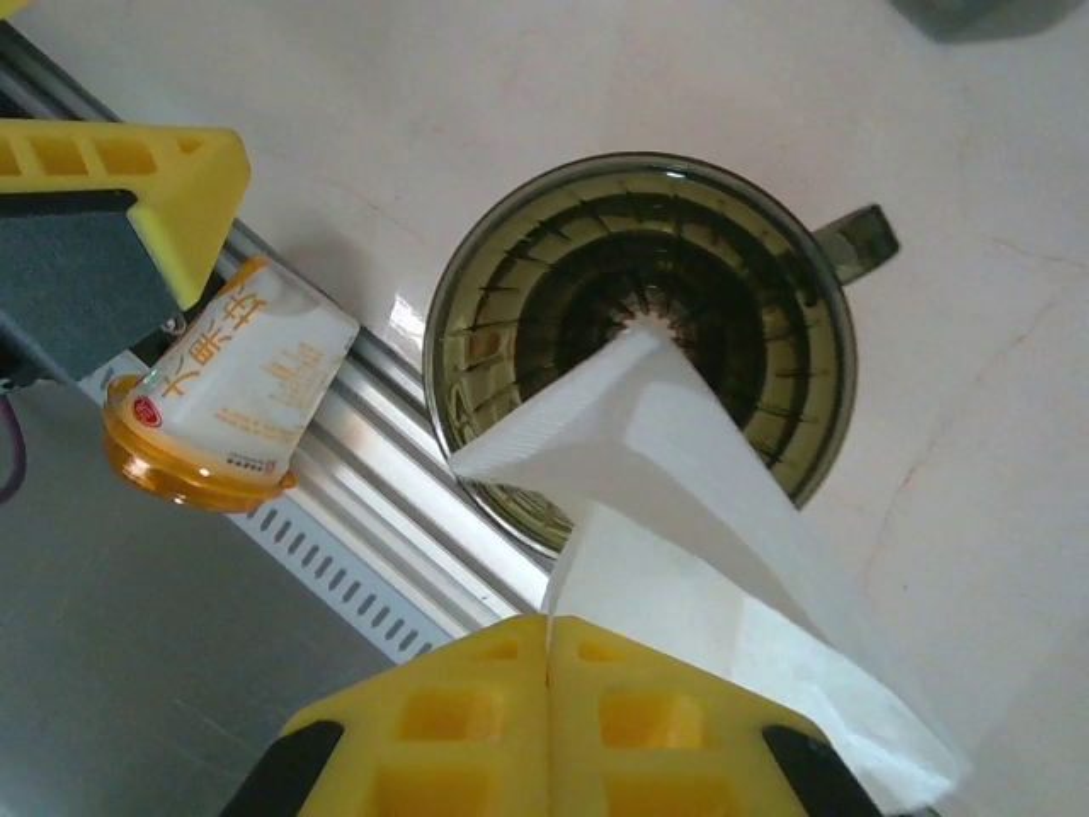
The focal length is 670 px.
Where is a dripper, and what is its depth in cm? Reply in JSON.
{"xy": [511, 290], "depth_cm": 18.3}
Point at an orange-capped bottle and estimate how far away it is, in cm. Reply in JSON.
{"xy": [222, 400], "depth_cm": 29.9}
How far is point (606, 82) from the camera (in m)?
0.304
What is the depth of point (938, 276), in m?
0.290
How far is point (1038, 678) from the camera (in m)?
0.315
